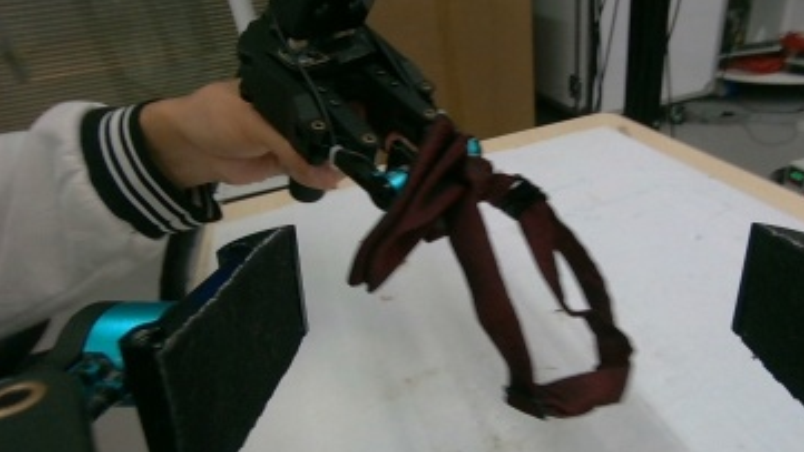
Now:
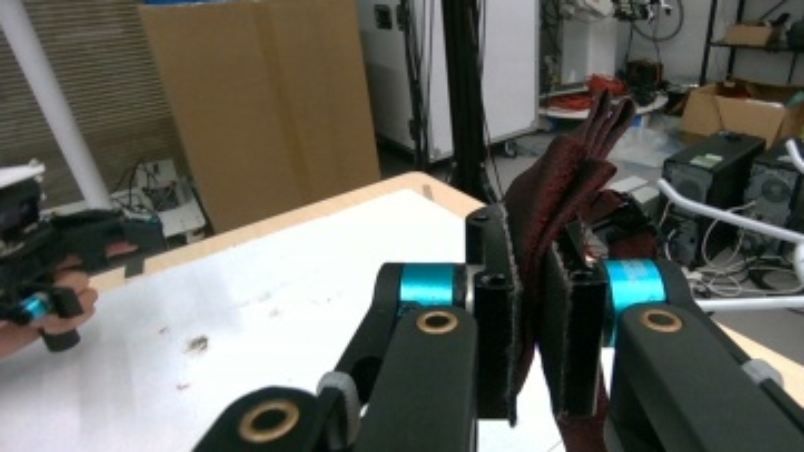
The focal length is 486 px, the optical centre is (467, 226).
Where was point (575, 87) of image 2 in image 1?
[763, 47]
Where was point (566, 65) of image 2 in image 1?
[755, 21]
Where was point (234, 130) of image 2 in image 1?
hidden
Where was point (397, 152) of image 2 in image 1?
[551, 110]
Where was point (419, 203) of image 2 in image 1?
[622, 141]
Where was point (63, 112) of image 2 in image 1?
hidden
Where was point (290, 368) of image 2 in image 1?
hidden
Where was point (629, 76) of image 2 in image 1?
out of view
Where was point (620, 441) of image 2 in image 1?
on the gripper
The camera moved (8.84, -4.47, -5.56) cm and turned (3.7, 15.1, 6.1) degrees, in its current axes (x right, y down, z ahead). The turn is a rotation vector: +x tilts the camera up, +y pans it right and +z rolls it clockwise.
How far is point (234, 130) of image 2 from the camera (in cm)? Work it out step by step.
Match in image 1: hidden, so can't triangulate
Estimated depth ≈ 183.1 cm
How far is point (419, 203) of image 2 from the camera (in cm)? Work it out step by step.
Match in image 1: (622, 141)
Lens distortion: small
Corrected for the turn = (622, 141) rotated by (-3.7, -15.1, -6.1) degrees = (481, 168)
Shift in x = 481 - 419 = 62 px
Pixels from centre = 481 - 467 = 14 px
Depth = (focal length * move right - pixels from centre * move ahead) / shift = (486 * 8.84 - 14 * (-5.56)) / 62 = (4296.24 - (-77.84)) / 62 = 4374.08 / 62 = 70.5 cm
